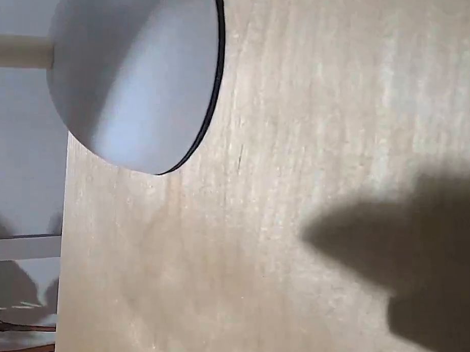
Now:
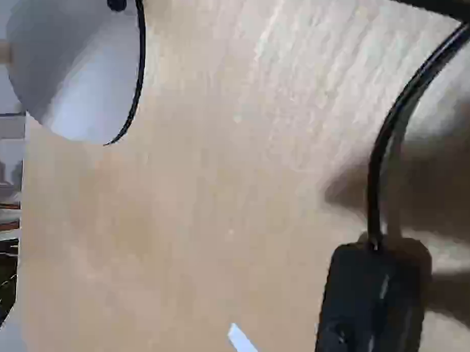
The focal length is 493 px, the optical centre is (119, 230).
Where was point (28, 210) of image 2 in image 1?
[67, 298]
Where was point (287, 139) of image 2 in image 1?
out of view
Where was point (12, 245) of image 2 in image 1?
out of view
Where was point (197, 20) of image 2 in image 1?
out of view
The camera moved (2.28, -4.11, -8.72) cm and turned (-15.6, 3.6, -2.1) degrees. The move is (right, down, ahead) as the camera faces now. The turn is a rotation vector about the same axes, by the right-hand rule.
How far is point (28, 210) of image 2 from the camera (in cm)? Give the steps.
In image 1: (67, 298)
Lens distortion: small
Without the rotation = (67, 298) rotated by (15.6, -3.6, 2.1) degrees = (35, 160)
Parallax in y = 160 − 210 = -50 px
Pixels from centre = 160 − 230 = -70 px
Depth = (focal length × move down − pixels from centre × move ahead) / parallax = (493 × (-4.11) − (-70) × (-8.72)) / (-50) = (-2026.23 − 610.4) / (-50) = -2636.63 / (-50) = 52.7 cm
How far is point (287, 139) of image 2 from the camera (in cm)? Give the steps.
In image 1: out of view, so can't triangulate
Estimated depth ≈ 18.1 cm
